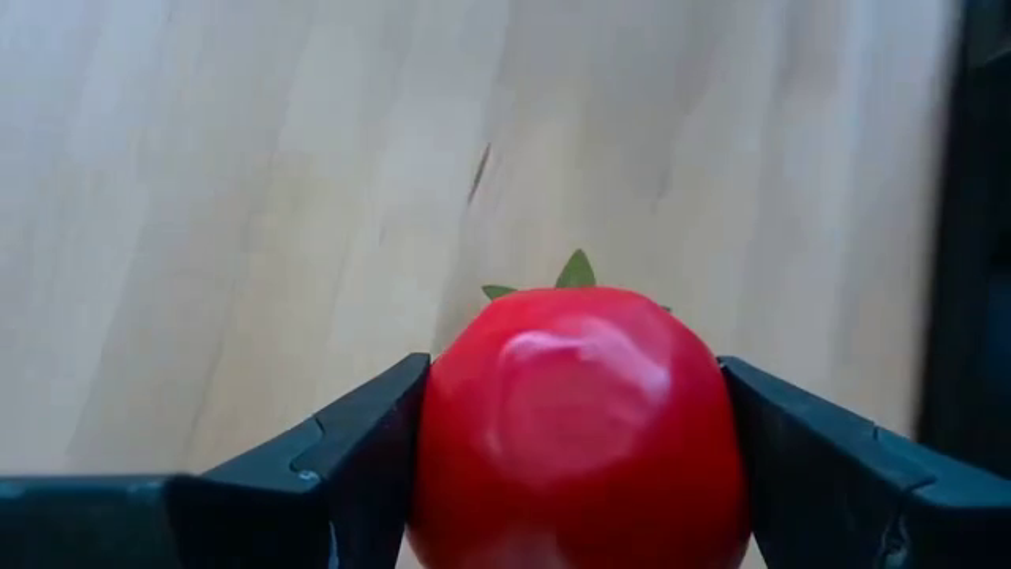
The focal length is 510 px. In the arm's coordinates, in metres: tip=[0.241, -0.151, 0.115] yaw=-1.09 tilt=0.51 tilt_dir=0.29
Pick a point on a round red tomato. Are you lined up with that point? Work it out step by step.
Round red tomato: at (577, 418)
Spot straight below the gripper: (557, 379)
Gap right in the image: about -0.003 m
Gap up in the image: about -0.005 m
Image right, in the arm's axes = (cos(yaw), sin(yaw)) = (cos(-1.09), sin(-1.09)) = (0.462, -0.887)
Image up, in the arm's axes = (-sin(yaw), cos(yaw)) = (0.887, 0.462)
Move = gap right * image right + gap up * image up = -0.003 * (0.462, -0.887) + (-0.005) * (0.887, 0.462) = (-0.006, 0.000) m
Goal = tip + move = (0.241, -0.151) + (-0.006, 0.000) = (0.235, -0.151) m
Distance to move = sqrt((-0.006)^2 + 0.000^2) = 0.006 m
Lined up (within 0.02 m)? 0.006 < 0.02, so yes
